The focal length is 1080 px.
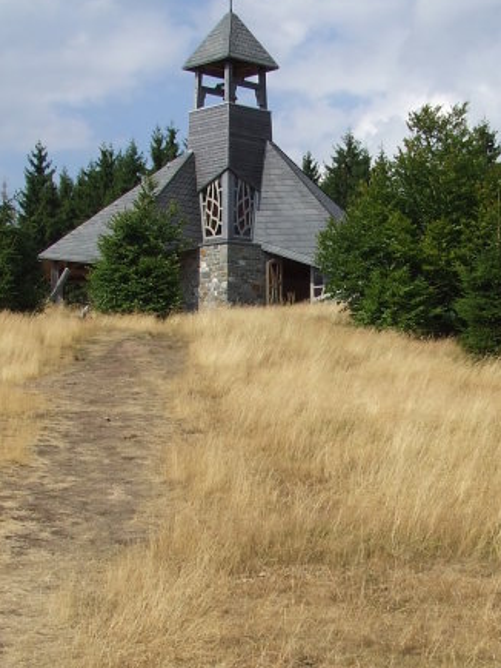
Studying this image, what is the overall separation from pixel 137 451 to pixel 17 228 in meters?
16.0

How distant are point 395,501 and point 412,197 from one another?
15.2 metres

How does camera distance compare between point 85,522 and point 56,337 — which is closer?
point 85,522

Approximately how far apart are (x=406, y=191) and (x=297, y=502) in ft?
50.9

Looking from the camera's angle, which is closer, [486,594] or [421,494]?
[486,594]

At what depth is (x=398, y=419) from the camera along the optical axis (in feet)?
44.5

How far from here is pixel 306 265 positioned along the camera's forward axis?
34065 mm

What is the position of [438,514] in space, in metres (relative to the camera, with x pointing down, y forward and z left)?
(1.60, 9.45, -1.67)

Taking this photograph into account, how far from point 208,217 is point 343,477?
81.3 ft

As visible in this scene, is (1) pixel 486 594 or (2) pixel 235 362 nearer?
(1) pixel 486 594

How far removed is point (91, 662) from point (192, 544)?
2.61 meters

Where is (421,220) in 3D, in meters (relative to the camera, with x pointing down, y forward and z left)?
(-2.45, 23.92, -3.75)

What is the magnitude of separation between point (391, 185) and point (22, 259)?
367 inches

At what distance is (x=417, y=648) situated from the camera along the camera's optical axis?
674cm

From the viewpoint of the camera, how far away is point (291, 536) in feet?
29.5

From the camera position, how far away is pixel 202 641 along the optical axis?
6536 millimetres

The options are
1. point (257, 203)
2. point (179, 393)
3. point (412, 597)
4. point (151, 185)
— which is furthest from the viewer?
point (257, 203)

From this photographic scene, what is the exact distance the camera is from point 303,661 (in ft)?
21.0

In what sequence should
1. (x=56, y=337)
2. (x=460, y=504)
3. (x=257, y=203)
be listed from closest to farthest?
(x=460, y=504), (x=56, y=337), (x=257, y=203)

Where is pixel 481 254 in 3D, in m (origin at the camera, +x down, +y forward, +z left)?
(-1.54, 21.36, -4.53)

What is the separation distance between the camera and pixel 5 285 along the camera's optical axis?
1035 inches

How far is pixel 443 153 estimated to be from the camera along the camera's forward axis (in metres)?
24.2

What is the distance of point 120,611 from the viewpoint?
22.6ft
